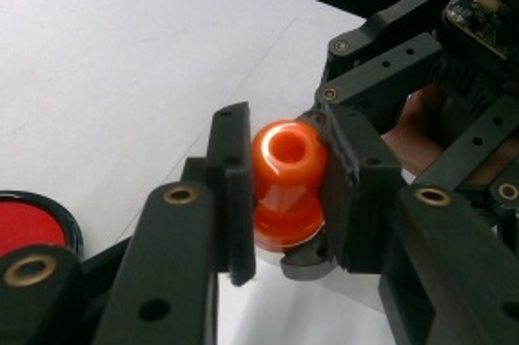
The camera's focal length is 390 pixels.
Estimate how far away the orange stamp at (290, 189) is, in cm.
10.1
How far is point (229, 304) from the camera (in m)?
0.179
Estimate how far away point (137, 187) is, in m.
0.212
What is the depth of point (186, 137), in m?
0.248
